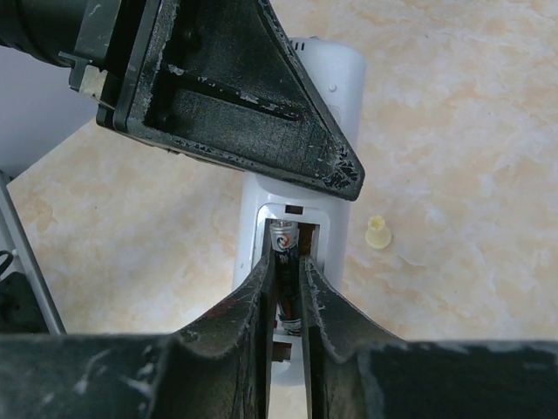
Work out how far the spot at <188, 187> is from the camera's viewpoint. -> That's 45cm.
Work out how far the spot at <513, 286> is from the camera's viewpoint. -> That's 30cm.
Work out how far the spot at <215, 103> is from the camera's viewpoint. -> That's 13cm.
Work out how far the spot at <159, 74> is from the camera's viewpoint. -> That's 12cm.
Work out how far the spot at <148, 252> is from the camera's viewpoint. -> That's 42cm.
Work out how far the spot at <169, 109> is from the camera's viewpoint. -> That's 13cm.
